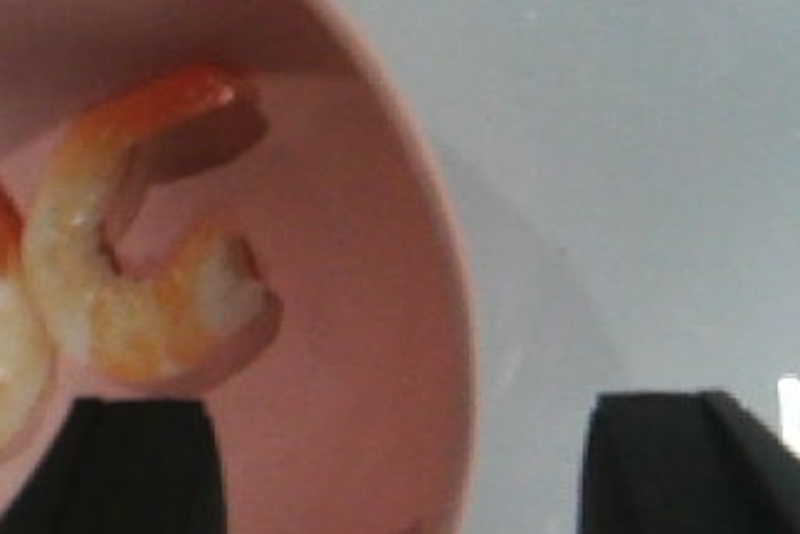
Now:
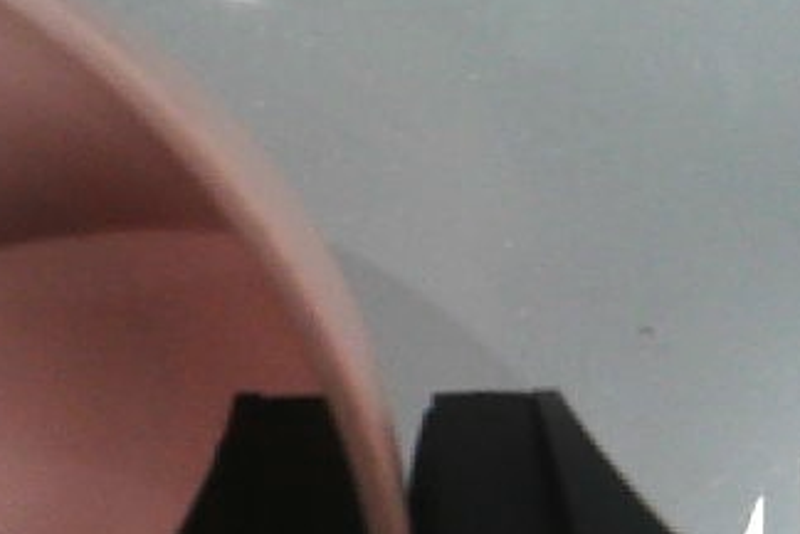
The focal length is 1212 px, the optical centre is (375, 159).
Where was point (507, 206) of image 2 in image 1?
[438, 135]
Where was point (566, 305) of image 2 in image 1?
[490, 219]
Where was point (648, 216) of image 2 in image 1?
[558, 142]
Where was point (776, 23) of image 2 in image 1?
out of view
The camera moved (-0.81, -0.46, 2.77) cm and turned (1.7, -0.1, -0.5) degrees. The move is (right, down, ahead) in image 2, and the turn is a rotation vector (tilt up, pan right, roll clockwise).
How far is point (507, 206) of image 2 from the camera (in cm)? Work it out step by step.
Match in image 1: (438, 135)
Lens distortion: small
Without the rotation = (438, 135) rotated by (-1.7, 0.1, 0.5) degrees = (440, 172)
Shift in x = 440 - 507 = -67 px
Pixels from centre = 440 - 375 = 65 px
Depth = (focal length * move right - pixels from centre * move ahead) / shift = (1212 * (-0.81) - 65 * 2.77) / (-67) = (-981.72 - 180.05) / (-67) = -1161.77 / (-67) = 17.3 cm
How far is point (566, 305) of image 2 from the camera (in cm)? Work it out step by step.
Match in image 1: (490, 219)
Lens distortion: small
Without the rotation = (490, 219) rotated by (-1.7, 0.1, 0.5) degrees = (492, 256)
Shift in x = 492 - 566 = -74 px
Pixels from centre = 492 - 375 = 117 px
Depth = (focal length * move right - pixels from centre * move ahead) / shift = (1212 * (-0.81) - 117 * 2.77) / (-74) = (-981.72 - 324.09) / (-74) = -1305.81 / (-74) = 17.6 cm
